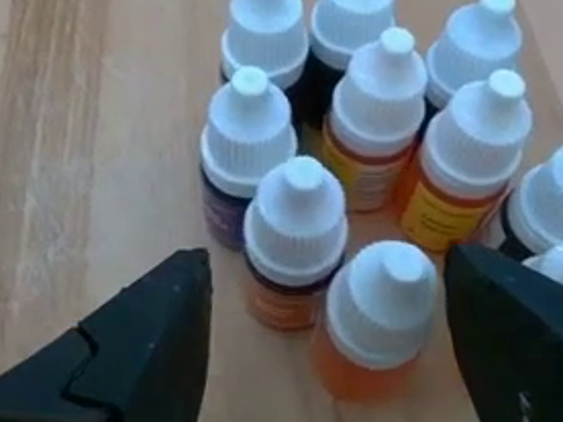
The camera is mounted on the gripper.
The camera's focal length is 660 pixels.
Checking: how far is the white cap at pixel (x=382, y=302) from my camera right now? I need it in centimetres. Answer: approximately 9.5 cm
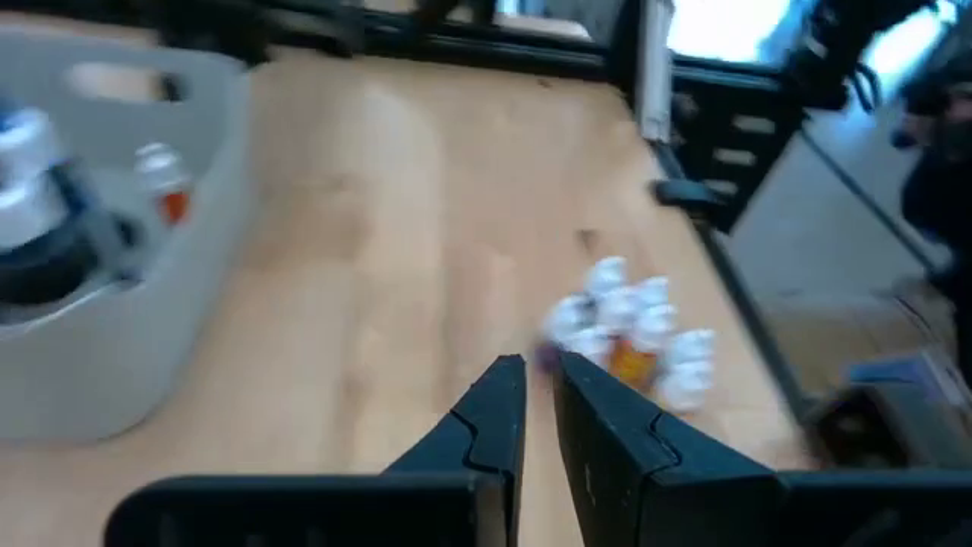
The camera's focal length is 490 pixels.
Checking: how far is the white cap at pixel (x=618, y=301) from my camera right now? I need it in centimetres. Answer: approximately 24.0 cm
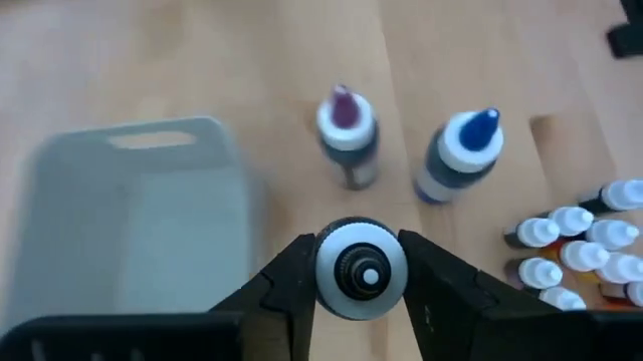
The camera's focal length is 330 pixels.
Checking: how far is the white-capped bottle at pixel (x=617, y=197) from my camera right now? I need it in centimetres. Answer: approximately 19.2 cm
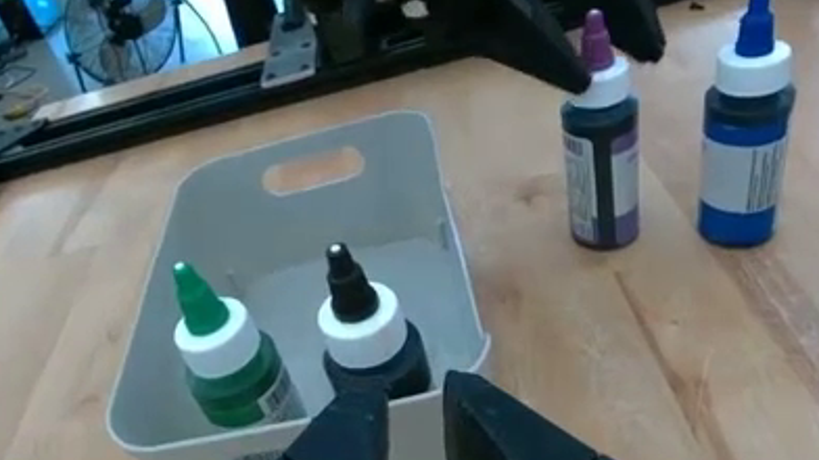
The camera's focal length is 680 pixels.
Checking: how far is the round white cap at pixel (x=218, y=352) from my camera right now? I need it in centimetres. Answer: approximately 22.6 cm
